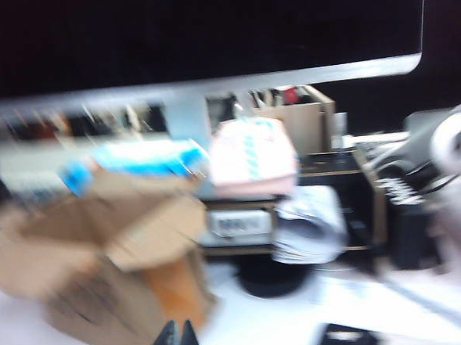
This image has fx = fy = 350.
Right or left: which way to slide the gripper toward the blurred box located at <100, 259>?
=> Left.
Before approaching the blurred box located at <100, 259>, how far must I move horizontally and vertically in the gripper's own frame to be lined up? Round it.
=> Left by 9 centimeters / down by 13 centimeters.
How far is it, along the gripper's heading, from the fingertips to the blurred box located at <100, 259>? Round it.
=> 16 centimeters.
